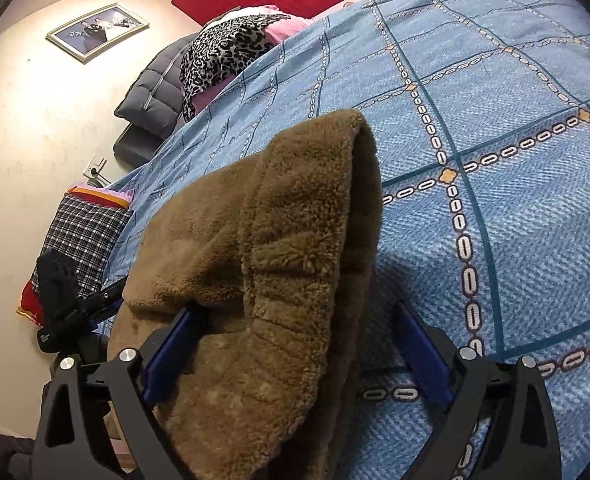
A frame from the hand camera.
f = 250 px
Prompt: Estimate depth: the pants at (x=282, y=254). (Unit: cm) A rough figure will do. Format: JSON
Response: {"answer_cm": 7}

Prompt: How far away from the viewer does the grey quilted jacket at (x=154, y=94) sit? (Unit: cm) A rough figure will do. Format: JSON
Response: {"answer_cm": 120}

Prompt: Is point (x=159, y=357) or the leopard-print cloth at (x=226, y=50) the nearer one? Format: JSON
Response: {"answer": "point (x=159, y=357)"}

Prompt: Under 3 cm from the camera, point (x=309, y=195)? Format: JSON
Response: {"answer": false}

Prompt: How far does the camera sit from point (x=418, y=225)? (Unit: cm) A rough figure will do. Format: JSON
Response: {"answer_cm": 12}

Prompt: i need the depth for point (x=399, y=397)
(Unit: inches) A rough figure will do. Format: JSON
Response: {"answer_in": 3}

